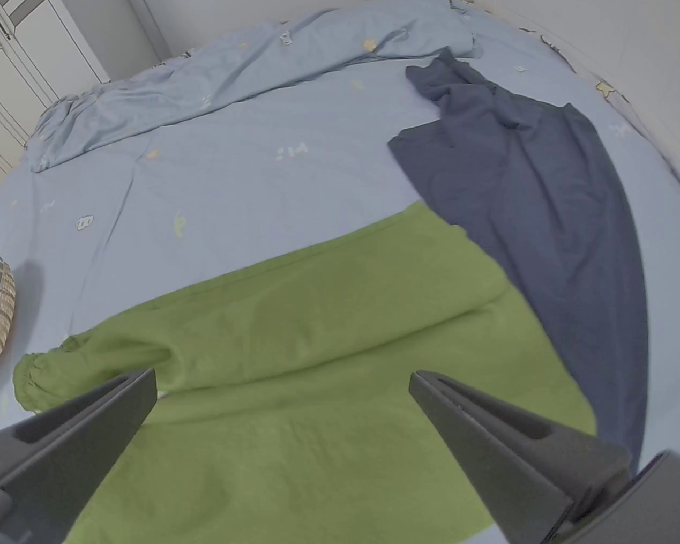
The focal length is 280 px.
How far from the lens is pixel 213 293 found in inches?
11.07

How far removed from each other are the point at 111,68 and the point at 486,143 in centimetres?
136.9

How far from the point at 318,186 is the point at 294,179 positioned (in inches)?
1.43

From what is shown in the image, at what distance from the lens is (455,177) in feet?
1.08

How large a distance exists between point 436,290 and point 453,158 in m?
0.20

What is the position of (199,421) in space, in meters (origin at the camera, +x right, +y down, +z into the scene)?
(-0.114, 0.132, 0.205)

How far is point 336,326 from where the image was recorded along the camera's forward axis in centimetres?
21.8

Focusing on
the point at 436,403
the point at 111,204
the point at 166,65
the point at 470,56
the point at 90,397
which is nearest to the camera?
the point at 90,397

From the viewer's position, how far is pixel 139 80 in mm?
588

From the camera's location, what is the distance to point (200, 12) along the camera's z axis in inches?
35.99

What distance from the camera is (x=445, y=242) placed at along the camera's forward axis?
0.877ft

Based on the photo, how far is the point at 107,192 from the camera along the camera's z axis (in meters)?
0.40

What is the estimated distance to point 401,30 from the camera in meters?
0.48

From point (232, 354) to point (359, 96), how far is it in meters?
0.47

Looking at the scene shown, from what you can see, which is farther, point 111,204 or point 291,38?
point 291,38

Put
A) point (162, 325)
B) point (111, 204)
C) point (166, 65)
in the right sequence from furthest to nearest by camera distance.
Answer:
point (166, 65), point (111, 204), point (162, 325)

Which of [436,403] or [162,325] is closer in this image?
[436,403]

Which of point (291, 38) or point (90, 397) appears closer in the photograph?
point (90, 397)

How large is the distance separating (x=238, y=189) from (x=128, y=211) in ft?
0.68

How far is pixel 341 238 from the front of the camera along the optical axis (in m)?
0.31

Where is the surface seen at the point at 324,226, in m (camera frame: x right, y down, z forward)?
(-0.017, -0.052, 0.320)

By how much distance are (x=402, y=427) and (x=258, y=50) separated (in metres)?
0.71

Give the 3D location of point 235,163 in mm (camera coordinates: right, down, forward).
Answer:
(-159, -169, 390)
